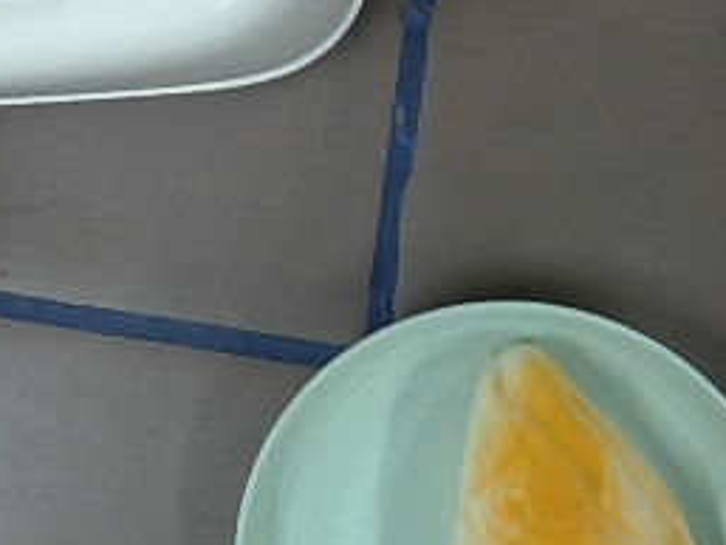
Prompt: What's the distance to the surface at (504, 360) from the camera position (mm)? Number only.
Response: 473

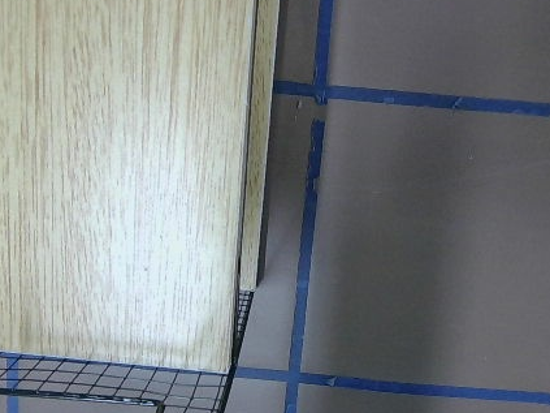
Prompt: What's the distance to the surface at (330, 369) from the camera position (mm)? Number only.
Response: 507

